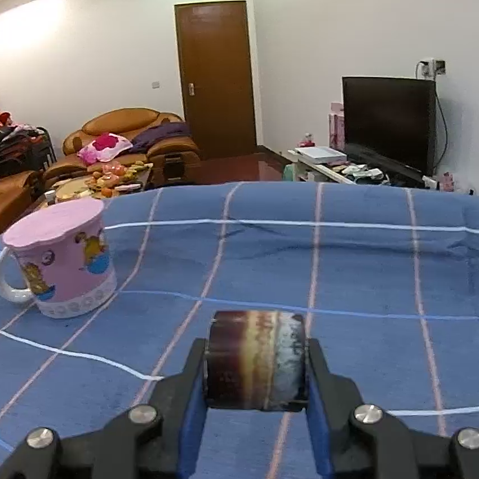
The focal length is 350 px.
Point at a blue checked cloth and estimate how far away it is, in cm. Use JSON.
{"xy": [378, 272], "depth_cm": 28.6}
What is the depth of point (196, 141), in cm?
408.9
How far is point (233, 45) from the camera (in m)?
3.665
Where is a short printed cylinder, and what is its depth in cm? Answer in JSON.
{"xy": [257, 368], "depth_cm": 9.7}
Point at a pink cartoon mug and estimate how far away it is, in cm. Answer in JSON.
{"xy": [62, 266], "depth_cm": 25.6}
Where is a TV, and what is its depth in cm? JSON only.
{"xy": [389, 123], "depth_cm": 155.6}
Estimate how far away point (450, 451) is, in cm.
6.4
